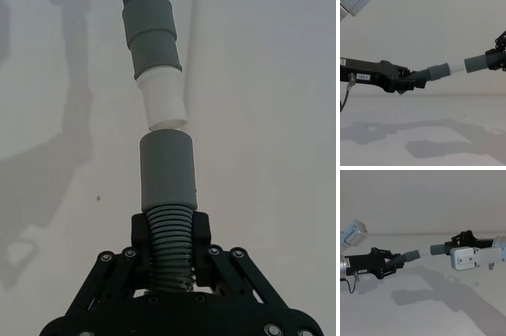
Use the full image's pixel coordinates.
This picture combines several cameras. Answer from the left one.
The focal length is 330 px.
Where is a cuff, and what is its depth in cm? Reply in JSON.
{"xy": [168, 171], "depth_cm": 17.0}
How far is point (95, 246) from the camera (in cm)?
32.2
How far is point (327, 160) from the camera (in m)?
0.37
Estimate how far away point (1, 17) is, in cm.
24.0
